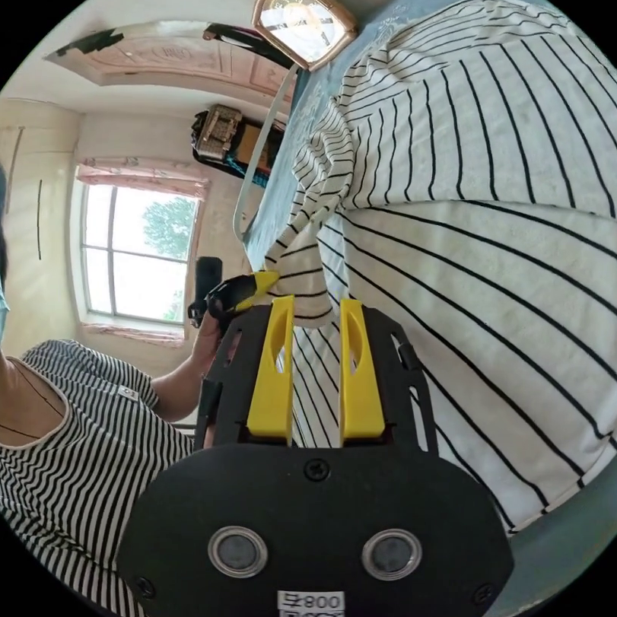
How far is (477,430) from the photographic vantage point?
96 mm

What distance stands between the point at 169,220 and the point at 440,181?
399.2cm

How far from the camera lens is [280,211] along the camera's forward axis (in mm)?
643

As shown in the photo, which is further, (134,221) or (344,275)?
(134,221)

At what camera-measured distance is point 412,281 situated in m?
0.171

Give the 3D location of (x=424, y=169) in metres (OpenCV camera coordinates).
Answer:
(0.107, -0.130, 0.155)

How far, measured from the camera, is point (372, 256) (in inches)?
8.80

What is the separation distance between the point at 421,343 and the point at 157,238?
4.209m

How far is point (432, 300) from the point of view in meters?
0.149

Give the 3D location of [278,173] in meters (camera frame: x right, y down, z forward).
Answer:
(-0.129, -0.559, 0.779)

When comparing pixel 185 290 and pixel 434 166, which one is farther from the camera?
pixel 185 290

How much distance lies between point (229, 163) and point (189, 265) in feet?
6.598

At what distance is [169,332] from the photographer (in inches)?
150.56

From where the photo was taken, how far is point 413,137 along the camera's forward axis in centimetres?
16.6

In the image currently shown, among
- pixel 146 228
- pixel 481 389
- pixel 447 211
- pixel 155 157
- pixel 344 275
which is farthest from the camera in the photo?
pixel 146 228

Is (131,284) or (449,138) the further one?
(131,284)

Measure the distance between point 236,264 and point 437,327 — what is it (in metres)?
3.878

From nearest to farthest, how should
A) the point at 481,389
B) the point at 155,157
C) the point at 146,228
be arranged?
the point at 481,389 < the point at 155,157 < the point at 146,228

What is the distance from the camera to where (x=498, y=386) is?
0.297ft

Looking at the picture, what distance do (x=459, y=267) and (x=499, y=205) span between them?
5.4 centimetres

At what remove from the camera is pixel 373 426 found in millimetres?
60

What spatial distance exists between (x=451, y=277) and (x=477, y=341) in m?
0.049

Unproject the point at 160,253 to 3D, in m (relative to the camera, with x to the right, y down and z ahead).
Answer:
(-2.670, -0.969, 3.265)
